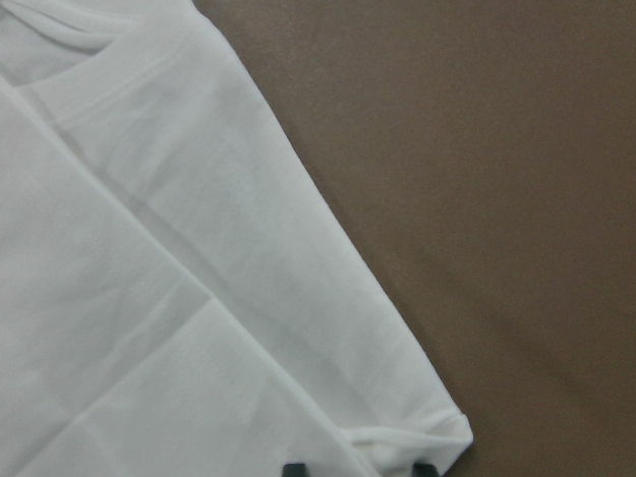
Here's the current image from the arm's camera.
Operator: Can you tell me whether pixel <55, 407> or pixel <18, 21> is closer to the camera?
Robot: pixel <55, 407>
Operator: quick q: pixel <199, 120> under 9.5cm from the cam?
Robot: no
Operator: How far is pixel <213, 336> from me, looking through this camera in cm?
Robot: 16.4cm
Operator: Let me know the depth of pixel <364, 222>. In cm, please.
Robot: 17.1cm
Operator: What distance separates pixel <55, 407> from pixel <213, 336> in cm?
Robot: 6.1cm
